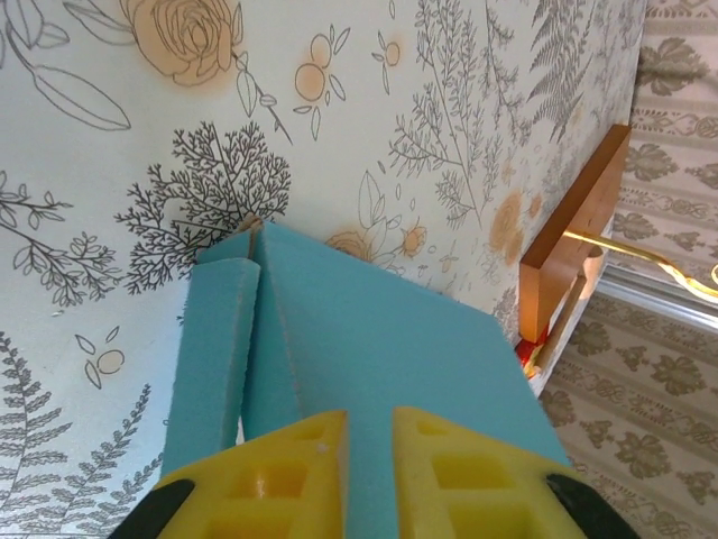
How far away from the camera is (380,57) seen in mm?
159

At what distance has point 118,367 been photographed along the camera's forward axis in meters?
0.123

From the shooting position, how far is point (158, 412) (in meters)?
0.139

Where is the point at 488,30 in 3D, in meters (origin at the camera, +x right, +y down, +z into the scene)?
(0.060, -0.114, 0.207)

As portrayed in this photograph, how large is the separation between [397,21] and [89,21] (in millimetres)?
106

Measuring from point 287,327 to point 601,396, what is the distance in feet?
2.438

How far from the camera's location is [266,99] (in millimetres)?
129

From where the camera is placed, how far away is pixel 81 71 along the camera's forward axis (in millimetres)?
92

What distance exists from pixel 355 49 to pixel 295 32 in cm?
2.7

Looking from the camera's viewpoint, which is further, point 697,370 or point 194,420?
point 697,370

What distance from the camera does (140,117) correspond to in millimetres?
104

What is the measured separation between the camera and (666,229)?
2.075 feet

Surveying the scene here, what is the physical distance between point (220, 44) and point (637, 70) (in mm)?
507

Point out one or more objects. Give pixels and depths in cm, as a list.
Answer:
- paper box (370, 337): 14.8 cm

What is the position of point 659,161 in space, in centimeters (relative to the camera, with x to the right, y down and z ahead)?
(37.2, -13.7, 54.3)

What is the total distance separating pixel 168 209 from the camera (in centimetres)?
11.8

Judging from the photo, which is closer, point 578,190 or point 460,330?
point 460,330
